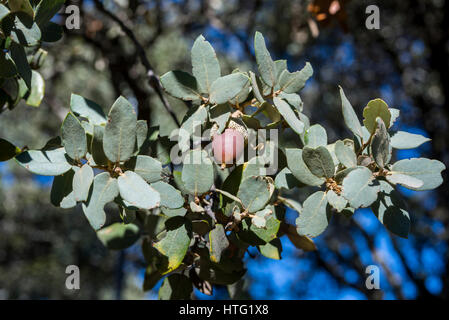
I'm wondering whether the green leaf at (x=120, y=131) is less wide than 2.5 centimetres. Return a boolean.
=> true
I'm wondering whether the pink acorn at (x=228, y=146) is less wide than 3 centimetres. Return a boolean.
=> true
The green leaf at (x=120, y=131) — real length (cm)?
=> 3.0 centimetres
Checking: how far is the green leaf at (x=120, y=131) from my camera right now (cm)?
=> 31.4 centimetres
